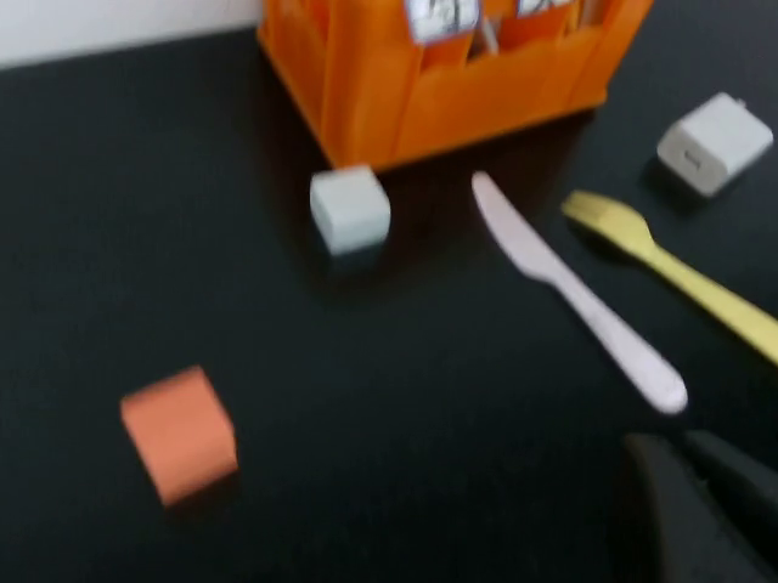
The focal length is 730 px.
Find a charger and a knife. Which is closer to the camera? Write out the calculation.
Charger: pixel (709, 146), depth ≈ 46.8 cm
Knife: pixel (658, 381), depth ≈ 40.3 cm
Compare the depths: 40.3 < 46.8
Closer: knife
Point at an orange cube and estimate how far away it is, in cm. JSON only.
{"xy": [176, 422], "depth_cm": 32.0}
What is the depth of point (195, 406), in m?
0.325
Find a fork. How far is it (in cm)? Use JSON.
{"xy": [609, 218], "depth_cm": 46.1}
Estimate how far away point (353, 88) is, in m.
0.395
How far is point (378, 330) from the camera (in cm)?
40.1
